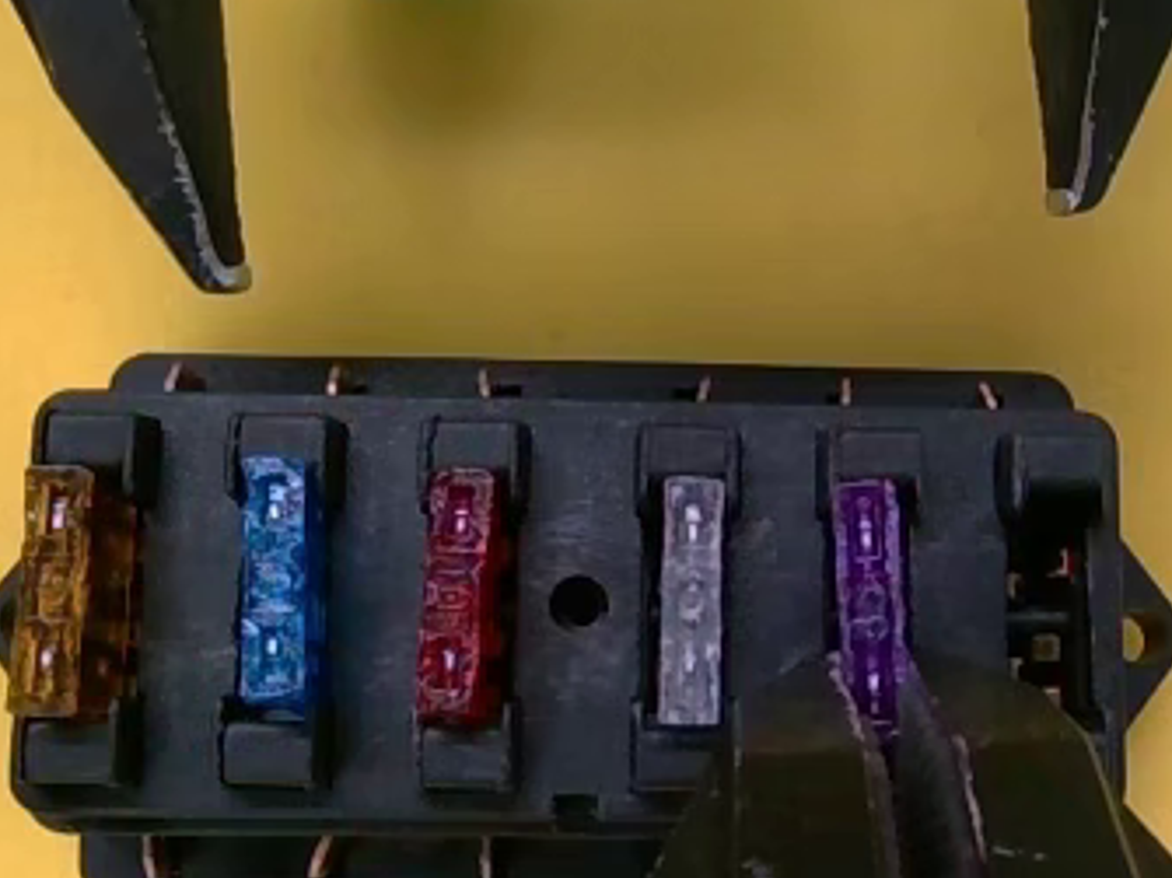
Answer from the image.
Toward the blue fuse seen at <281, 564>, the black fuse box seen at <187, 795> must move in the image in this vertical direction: up.
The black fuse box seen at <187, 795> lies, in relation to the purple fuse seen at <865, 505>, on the left side of it in the image.
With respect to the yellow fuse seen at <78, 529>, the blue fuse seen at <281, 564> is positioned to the right in the frame.
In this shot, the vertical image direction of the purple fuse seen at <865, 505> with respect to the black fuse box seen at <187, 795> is up.
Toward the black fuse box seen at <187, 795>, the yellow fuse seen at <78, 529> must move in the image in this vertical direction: down.
